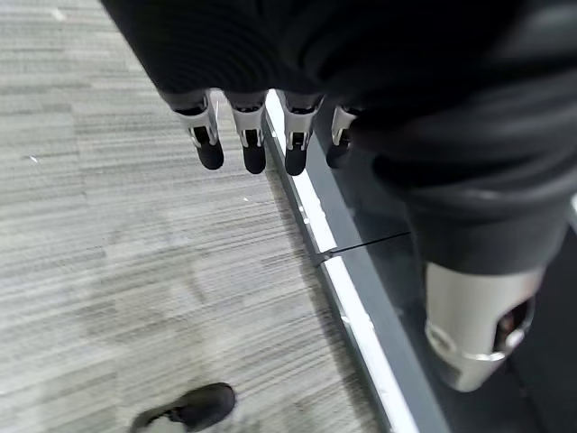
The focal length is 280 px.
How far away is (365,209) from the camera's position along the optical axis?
25.34 inches

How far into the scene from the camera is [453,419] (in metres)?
0.522

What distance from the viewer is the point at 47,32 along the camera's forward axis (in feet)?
2.501

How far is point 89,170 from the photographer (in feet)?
2.134

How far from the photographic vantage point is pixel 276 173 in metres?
0.804

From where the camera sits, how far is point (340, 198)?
2.081ft

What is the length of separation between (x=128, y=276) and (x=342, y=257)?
1.459 ft

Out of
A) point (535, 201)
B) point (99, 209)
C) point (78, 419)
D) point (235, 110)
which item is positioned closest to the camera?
point (535, 201)

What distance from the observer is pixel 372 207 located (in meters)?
0.652

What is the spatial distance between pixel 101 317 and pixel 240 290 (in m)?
0.269

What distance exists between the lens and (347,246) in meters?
0.590

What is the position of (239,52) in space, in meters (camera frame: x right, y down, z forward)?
(-0.013, -0.042, 0.067)

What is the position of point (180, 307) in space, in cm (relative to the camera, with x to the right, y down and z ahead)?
(-23.9, 15.6, 59.6)

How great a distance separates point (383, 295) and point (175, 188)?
541mm

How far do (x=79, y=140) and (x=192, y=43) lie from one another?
795mm

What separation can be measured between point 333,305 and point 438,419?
292 mm

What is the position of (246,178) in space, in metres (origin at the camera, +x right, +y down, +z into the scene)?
(-0.131, -0.149, 0.767)

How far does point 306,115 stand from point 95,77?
2.938ft

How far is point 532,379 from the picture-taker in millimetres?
590

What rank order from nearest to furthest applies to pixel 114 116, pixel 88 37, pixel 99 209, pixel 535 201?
pixel 535 201 < pixel 99 209 < pixel 114 116 < pixel 88 37

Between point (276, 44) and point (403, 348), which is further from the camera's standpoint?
point (403, 348)

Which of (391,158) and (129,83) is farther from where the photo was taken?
(129,83)

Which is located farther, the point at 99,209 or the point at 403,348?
the point at 99,209
